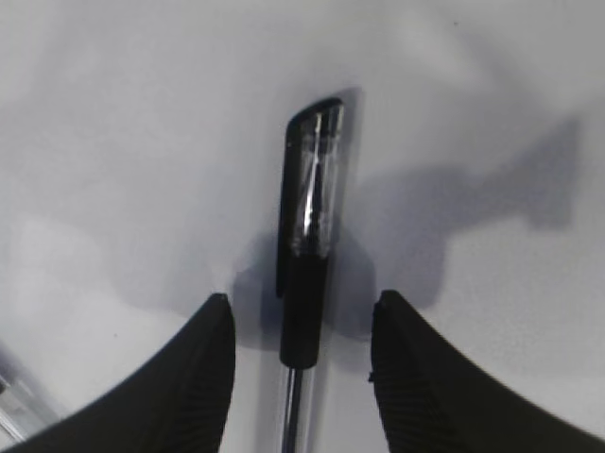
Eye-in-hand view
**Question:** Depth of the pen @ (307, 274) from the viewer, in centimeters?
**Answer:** 11.4

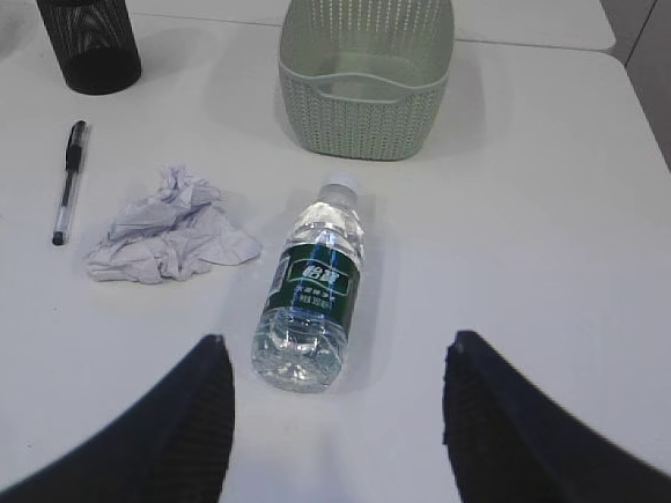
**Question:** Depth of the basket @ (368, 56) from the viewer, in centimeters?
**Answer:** 64.0

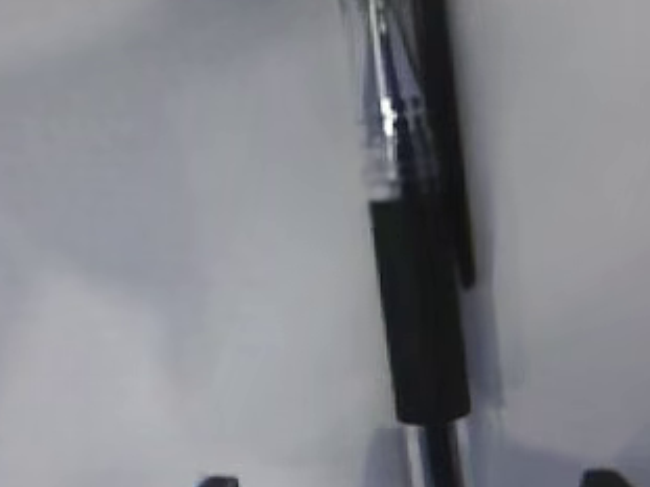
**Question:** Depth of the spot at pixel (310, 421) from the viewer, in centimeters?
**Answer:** 14.3

